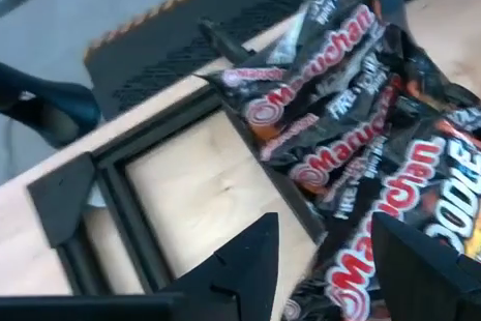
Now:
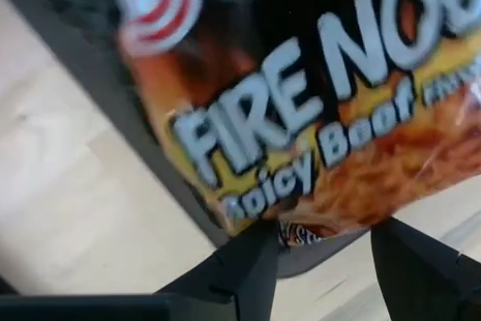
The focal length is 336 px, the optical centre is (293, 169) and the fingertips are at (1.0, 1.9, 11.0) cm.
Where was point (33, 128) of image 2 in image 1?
[230, 196]
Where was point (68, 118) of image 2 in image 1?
[252, 191]
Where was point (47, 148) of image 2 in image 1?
[234, 210]
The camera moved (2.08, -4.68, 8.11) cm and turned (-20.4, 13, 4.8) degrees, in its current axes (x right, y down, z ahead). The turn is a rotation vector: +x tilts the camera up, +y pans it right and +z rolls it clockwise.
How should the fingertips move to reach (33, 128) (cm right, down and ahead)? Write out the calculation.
Match in image 1: (230, 196)
Lens distortion: small
Without the rotation = (230, 196) rotated by (20.4, -13, -4.8) degrees = (139, 80)
Shift in x = 139 - 33 = 106 px
Pixels from centre = 139 - 293 = -154 px
Depth = (focal length * move right - pixels from centre * move ahead) / shift = (336 * 2.08 - (-154) * 8.11) / 106 = (698.88 - (-1248.94)) / 106 = 1947.82 / 106 = 18.4 cm
Right of the camera ≈ -14.4 cm
Down from the camera ≈ -2.3 cm
Offset = (right, down, depth) - fingertips = (-14.4, -2.3, 18.4) - (1.0, 1.9, 11.0) = (-15.4, -4.2, 7.4) cm
Is that point where the fingertips would close? no
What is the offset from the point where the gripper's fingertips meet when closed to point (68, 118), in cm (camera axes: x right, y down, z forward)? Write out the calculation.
Match in image 1: (252, 191)
Lens distortion: small
Without the rotation = (252, 191) rotated by (20.4, -13, -4.8) degrees = (164, 73)
Shift in x = 164 - 68 = 96 px
Pixels from centre = 164 - 293 = -129 px
Depth = (focal length * move right - pixels from centre * move ahead) / shift = (336 * 2.08 - (-129) * 8.11) / 96 = (698.88 - (-1046.19)) / 96 = 1745.07 / 96 = 18.2 cm
Right of the camera = (x - centre x) * depth / focal length = (68 - 293) * 18.2 / 336 = -12.2 cm
Down from the camera = (y - centre y) * depth / focal length = (118 - 169) * 18.2 / 336 = -2.8 cm
Offset = (right, down, depth) - fingertips = (-12.2, -2.8, 18.2) - (1.0, 1.9, 11.0) = (-13.2, -4.7, 7.2) cm
Is that point where the fingertips would close? no
